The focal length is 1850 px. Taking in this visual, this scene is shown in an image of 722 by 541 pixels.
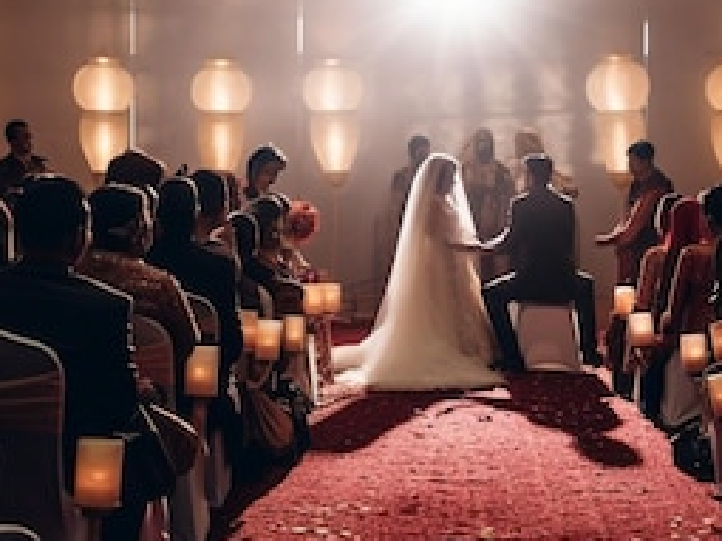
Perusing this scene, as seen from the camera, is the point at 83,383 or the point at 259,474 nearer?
the point at 83,383

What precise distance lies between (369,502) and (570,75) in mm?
8935

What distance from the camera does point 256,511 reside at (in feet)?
21.0

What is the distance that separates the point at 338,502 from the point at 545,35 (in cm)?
900

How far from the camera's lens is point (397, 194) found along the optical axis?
13.8 m

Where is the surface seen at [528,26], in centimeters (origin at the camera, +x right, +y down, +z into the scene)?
(136, -198, 1499)

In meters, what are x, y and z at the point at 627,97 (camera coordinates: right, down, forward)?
(2.05, -1.33, 14.13)

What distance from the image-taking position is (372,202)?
15.0m

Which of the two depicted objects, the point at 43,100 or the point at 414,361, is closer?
the point at 414,361

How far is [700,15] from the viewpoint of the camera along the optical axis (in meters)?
14.8

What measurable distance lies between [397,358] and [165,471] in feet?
18.4

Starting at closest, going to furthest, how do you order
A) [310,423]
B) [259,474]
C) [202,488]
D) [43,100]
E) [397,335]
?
[202,488] → [259,474] → [310,423] → [397,335] → [43,100]

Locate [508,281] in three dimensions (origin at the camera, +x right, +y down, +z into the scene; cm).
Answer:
(85, 6, 1058)

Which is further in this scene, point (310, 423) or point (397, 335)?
point (397, 335)

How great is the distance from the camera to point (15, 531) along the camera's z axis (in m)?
3.42

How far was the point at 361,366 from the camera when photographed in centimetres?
1059

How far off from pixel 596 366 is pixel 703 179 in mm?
4187

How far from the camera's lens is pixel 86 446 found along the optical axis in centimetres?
398

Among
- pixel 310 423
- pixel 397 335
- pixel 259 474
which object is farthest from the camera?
pixel 397 335

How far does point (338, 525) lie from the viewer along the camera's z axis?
6.10 meters

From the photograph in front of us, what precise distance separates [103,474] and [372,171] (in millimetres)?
11135

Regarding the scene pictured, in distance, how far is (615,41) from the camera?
14.9 metres

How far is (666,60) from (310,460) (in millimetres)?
8195
